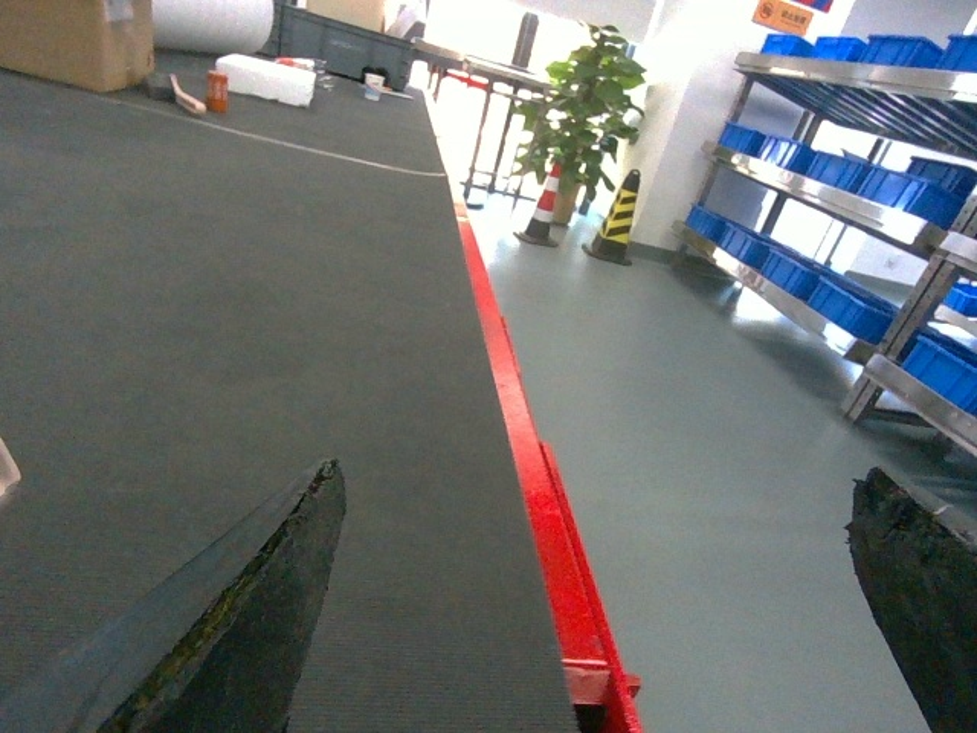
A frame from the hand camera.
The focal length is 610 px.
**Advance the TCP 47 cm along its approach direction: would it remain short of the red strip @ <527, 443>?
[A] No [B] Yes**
A

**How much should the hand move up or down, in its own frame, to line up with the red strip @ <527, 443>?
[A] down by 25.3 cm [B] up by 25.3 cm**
A

